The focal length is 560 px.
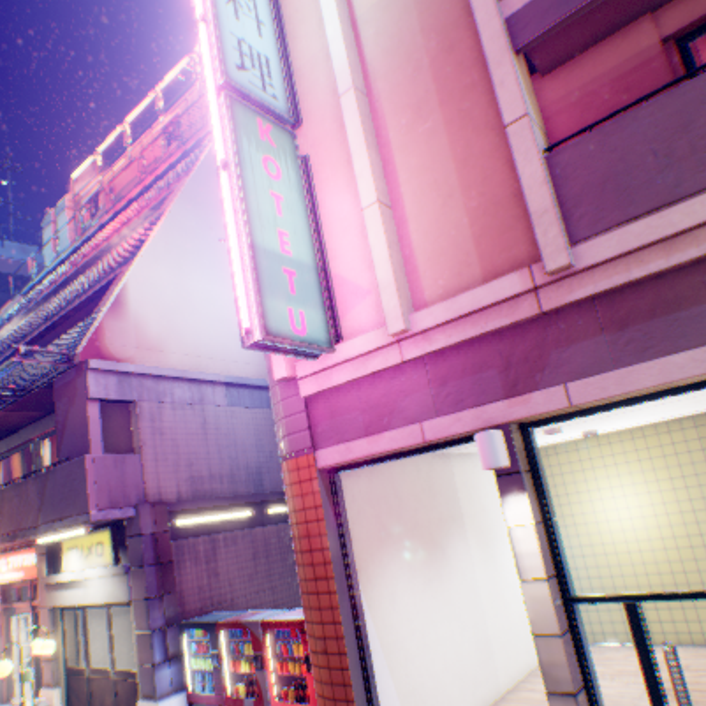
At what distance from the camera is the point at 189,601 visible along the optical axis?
10736 mm

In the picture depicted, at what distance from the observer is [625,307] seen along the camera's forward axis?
593 centimetres

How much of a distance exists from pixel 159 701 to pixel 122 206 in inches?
718

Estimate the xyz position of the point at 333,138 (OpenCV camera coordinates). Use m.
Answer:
(-0.33, -3.10, 8.49)

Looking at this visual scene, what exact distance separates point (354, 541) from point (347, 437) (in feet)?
5.40

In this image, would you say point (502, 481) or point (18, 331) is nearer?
point (502, 481)

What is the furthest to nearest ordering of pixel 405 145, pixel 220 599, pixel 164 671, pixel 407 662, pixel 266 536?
1. pixel 266 536
2. pixel 220 599
3. pixel 164 671
4. pixel 407 662
5. pixel 405 145

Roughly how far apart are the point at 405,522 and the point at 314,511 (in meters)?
2.16

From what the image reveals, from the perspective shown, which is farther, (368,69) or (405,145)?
(368,69)

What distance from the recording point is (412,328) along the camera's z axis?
7.10m

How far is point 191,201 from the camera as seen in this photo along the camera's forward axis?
14.5 meters

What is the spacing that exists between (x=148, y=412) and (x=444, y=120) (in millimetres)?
7912

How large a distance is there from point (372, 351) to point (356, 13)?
195 inches

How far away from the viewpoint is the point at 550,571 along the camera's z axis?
615 centimetres

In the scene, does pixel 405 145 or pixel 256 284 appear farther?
pixel 405 145

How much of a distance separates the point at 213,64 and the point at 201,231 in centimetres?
718

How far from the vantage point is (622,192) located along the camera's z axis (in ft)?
19.4

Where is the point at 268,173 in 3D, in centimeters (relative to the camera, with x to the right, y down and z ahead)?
(-116, -236, 761)

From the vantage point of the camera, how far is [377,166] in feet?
25.6

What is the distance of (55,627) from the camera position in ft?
39.3

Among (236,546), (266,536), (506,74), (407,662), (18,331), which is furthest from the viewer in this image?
(18,331)

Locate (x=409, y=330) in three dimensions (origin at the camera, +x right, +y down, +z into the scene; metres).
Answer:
(0.66, -0.25, 7.06)

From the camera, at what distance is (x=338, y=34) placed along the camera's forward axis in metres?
8.23
